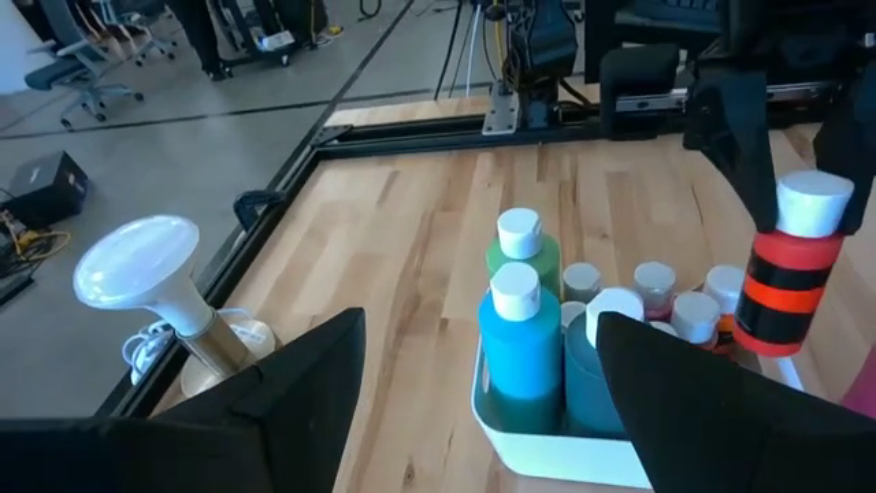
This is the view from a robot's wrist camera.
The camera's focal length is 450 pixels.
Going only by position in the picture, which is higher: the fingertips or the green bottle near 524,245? In the picture, the green bottle near 524,245 appears higher than the fingertips.
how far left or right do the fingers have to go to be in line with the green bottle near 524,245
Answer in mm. Roughly 41 mm right for the green bottle near 524,245.
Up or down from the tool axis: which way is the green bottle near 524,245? In gripper coordinates, the vertical direction toward the green bottle near 524,245 is down.
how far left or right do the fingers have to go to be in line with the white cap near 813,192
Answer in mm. Roughly 153 mm right for the white cap near 813,192.
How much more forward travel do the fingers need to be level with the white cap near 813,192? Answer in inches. The white cap near 813,192: 3.7 in.
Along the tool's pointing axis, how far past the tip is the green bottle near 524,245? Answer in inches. The green bottle near 524,245: 6.6 in.
